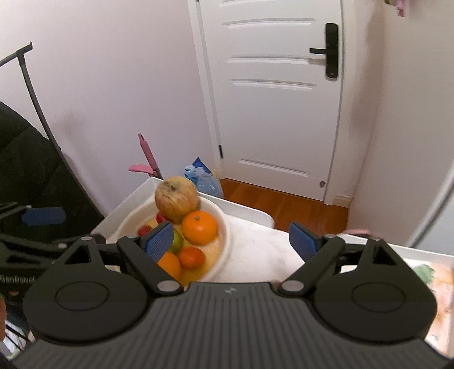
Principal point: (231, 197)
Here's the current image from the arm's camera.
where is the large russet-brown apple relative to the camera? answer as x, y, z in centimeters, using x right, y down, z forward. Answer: (-8.2, 3.2, 31.5)
